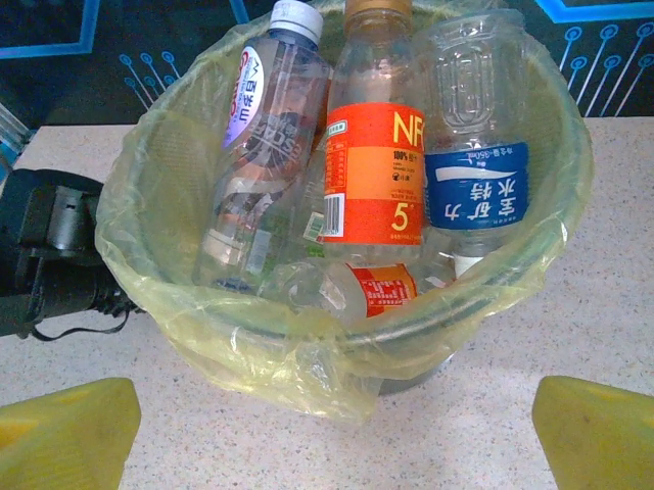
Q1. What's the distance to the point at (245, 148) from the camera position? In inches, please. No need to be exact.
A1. about 9 inches

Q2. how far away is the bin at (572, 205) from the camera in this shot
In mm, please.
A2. about 180 millimeters

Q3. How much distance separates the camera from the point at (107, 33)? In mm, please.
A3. about 565 millimeters

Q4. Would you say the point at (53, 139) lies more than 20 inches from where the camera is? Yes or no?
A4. yes

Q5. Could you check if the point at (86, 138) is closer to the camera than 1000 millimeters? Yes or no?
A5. yes

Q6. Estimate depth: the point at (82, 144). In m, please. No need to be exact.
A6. about 0.72 meters

